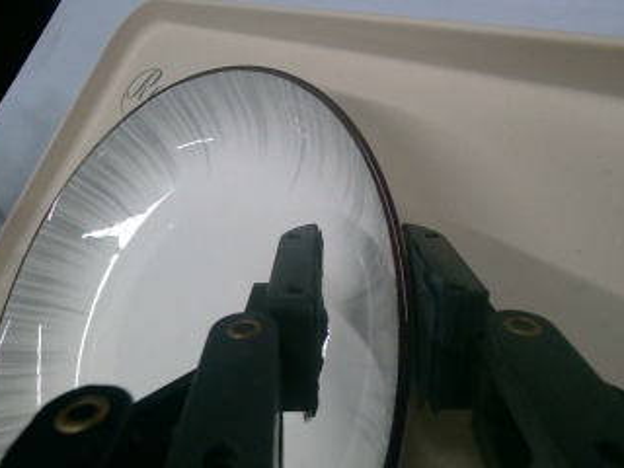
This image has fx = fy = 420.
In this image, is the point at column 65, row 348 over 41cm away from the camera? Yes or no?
no
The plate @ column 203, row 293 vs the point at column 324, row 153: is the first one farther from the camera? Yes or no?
yes
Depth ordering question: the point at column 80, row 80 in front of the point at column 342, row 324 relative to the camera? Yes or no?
no
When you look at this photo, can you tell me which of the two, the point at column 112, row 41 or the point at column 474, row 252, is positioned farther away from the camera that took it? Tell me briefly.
The point at column 112, row 41, I'd say.
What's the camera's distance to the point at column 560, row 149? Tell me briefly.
10.6cm.
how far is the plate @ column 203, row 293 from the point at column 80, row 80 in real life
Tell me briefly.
Straight line: 23.6cm.
